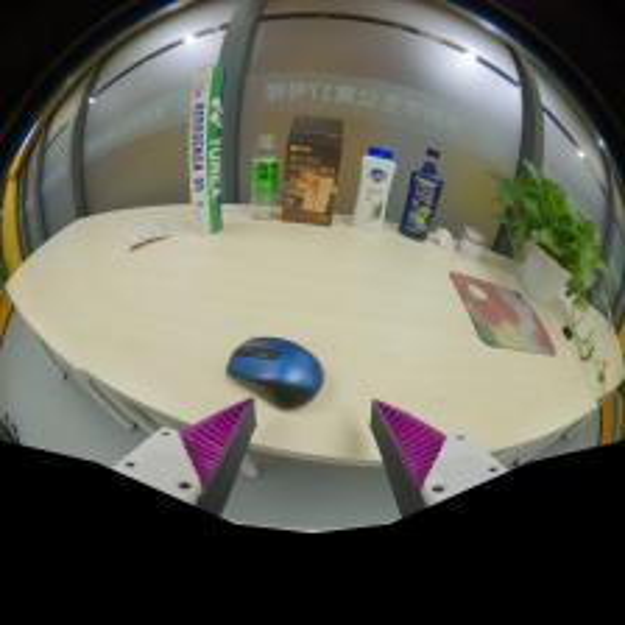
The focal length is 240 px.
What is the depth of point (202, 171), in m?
0.38
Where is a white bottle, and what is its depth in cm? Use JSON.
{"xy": [375, 174], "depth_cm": 45.6}
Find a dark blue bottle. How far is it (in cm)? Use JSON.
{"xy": [425, 188], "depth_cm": 46.0}
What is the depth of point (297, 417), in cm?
20.4
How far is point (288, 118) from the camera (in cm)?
53.8
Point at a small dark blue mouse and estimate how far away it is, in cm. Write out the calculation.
Position in the image: (280, 372)
Edge pixels: (262, 394), (292, 344)
Size in pixels = sqrt((292 - 262)^2 + (394 - 344)^2) = 58 px
Actual size ≈ 5.3 cm
Distance = focal length * actual size / size in pixels = 240 * 5.3 / 58 = 21.9 cm
